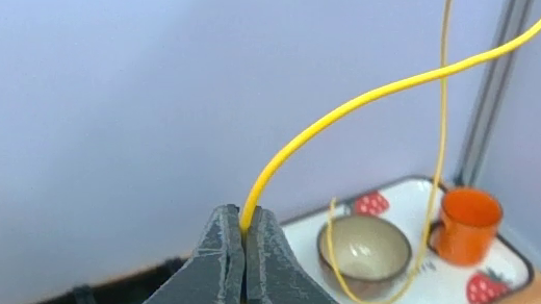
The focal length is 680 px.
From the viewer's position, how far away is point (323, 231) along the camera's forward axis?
3.150ft

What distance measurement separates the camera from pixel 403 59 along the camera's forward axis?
3.206ft

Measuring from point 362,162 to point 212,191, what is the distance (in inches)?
10.18

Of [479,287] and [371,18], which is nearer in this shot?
[371,18]

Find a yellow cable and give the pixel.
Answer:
[419, 79]

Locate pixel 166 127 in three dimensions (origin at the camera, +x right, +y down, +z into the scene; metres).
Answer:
(-0.130, -0.031, 0.843)

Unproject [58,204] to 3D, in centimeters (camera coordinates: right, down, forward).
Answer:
(-26.4, 6.5, 83.2)

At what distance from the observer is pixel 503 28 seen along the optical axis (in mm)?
1031

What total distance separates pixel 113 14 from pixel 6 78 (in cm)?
13.2

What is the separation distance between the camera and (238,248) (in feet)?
0.386

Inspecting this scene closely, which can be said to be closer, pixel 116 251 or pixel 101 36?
pixel 101 36

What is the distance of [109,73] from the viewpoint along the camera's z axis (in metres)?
0.759

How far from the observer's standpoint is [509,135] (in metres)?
1.101

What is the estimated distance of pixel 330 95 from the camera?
94.7cm

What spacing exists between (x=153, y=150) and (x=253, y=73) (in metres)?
0.160

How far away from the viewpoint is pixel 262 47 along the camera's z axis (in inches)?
33.20

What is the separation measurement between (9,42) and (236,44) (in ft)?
0.870
